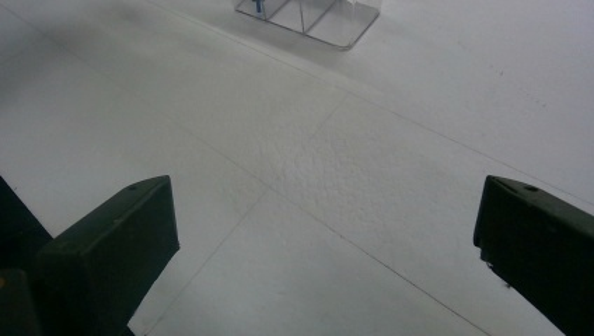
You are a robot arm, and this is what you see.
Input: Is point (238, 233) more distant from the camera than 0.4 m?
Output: No.
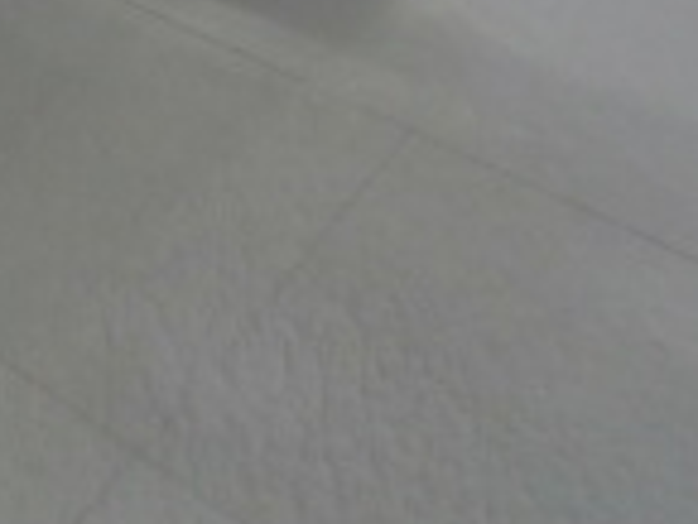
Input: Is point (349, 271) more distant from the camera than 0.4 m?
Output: No.
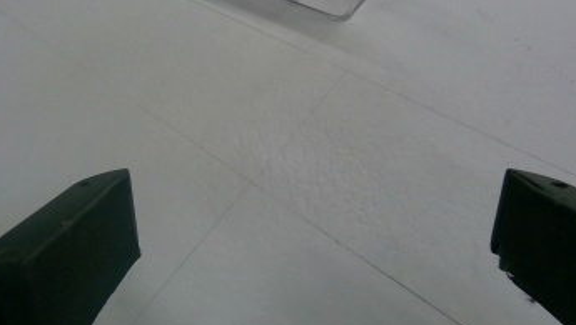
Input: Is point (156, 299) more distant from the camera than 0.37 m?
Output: No.
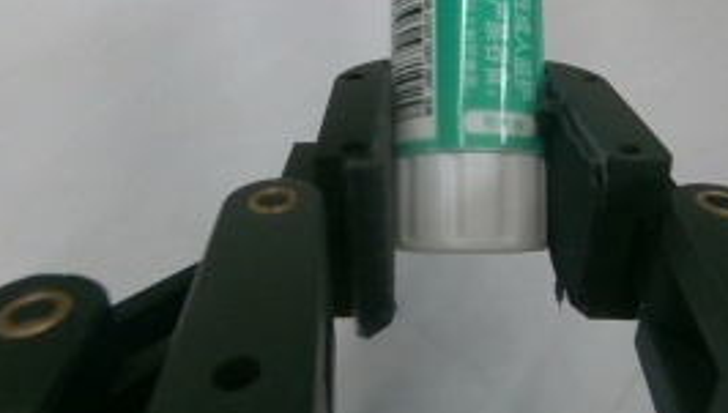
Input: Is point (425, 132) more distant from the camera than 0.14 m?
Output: No.
